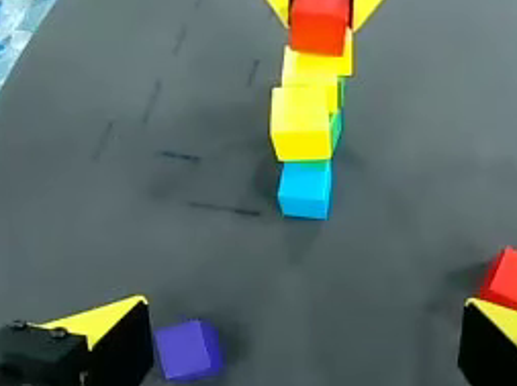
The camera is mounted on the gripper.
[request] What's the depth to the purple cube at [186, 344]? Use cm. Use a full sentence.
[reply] The camera sees the purple cube at [186, 344] at a depth of 22.4 cm.
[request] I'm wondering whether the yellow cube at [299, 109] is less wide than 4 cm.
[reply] yes
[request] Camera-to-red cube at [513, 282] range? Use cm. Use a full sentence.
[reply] The distance from the camera to the red cube at [513, 282] is 22.3 cm.
